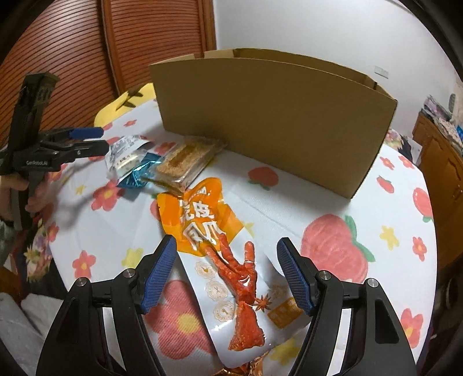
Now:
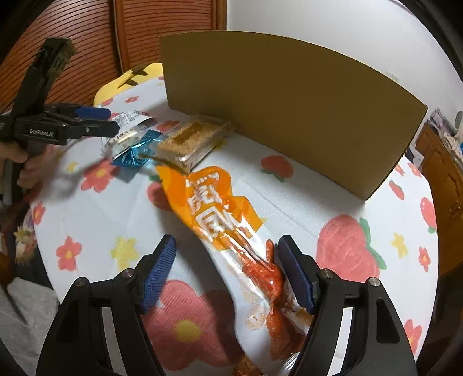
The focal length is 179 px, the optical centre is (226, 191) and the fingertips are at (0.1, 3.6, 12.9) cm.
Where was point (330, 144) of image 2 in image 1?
[309, 151]
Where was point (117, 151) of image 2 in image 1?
[121, 174]
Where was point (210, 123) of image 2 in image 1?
[201, 143]
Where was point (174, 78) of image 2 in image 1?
[166, 102]
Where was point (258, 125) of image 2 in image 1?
[243, 141]
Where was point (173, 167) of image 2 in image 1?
[170, 188]
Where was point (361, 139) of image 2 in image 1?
[336, 143]
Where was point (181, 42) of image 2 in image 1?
[168, 71]
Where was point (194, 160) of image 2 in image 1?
[189, 180]
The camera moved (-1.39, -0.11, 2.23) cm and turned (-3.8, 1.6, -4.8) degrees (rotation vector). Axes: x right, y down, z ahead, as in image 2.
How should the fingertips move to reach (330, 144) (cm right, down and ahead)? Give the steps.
Match in image 1: (309, 151)
Lens distortion: too large to triangulate
Depth by eye ≈ 14.0 cm
Right of the camera ≈ 9.6 cm
Down from the camera ≈ -4.4 cm
From the fingertips = (right, down, depth) - fingertips = (9.6, -4.4, 14.0) - (0.1, 3.6, 12.9) = (9.5, -8.0, 1.1) cm
If I closed now, would that point be between the fingertips? no
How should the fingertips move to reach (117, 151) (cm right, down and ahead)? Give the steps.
Match in image 1: (121, 174)
Lens distortion: too large to triangulate
Depth by eye ≈ 17.6 cm
Right of the camera ≈ -12.7 cm
Down from the camera ≈ -4.7 cm
From the fingertips = (right, down, depth) - fingertips = (-12.7, -4.7, 17.6) - (0.1, 3.6, 12.9) = (-12.8, -8.3, 4.7) cm
If I closed now, would that point be between the fingertips? no
